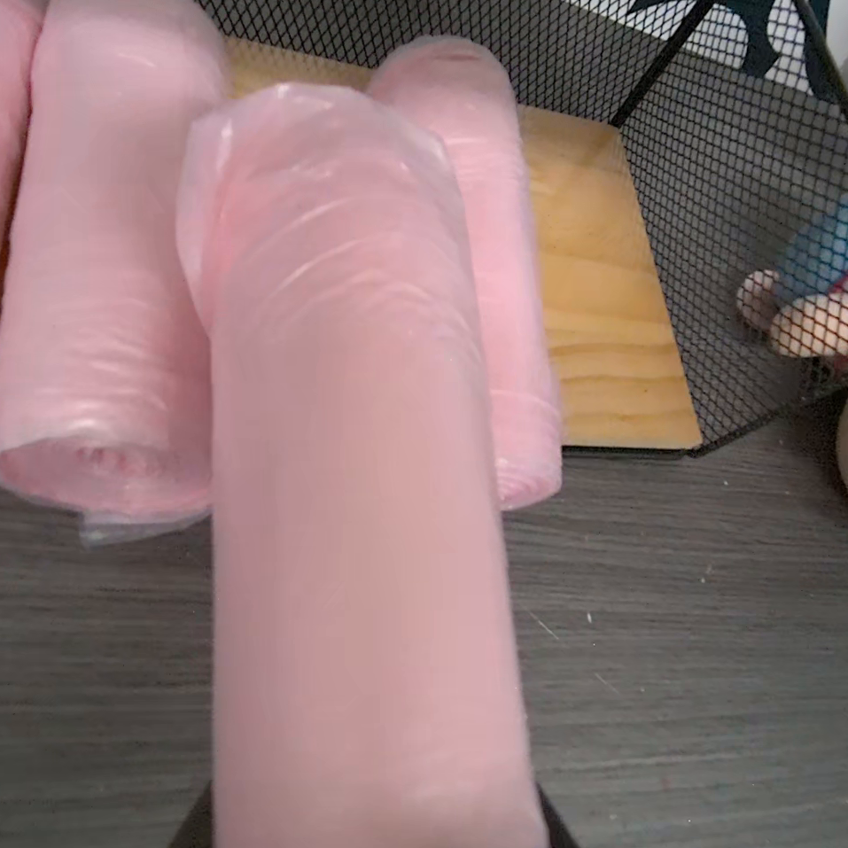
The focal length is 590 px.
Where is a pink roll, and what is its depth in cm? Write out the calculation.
Location: (442, 81)
Opposite edges: (423, 39), (561, 463)
Apparent size = sqrt((561 - 423)**2 + (463 - 39)**2) = 446 px
Physical size ~ 12.9 cm
Distance = focal length * physical size / apparent size = 590 * 12.9 / 446 = 17.1 cm
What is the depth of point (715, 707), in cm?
20.6
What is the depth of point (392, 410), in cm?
7.6
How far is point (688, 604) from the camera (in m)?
0.22
